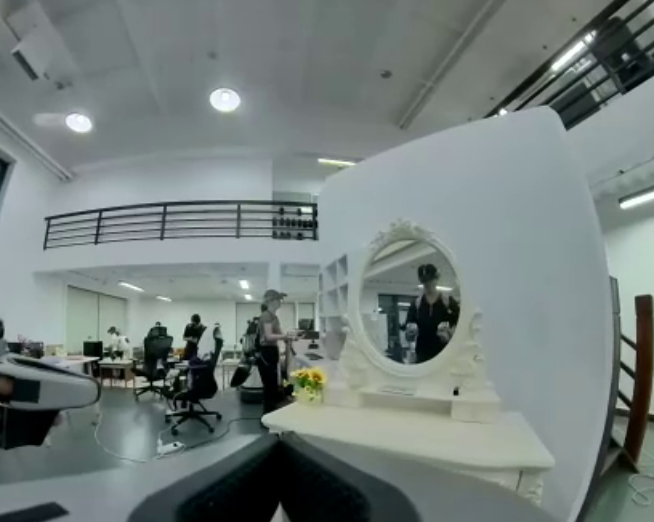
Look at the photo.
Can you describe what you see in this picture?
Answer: A white dressing table with an ornate mirror and a small bunch of yellow flowers stands against a curved white partition, with people, desks and office chairs in a large open room behind it.
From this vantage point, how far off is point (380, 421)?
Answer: Estimated at 2.5 feet.
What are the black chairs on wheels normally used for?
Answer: They are normally used for sitting on while working at a desk.
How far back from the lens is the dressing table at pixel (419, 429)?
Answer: Close to 2.3 feet.
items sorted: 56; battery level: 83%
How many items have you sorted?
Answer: I have sorted 56 items.
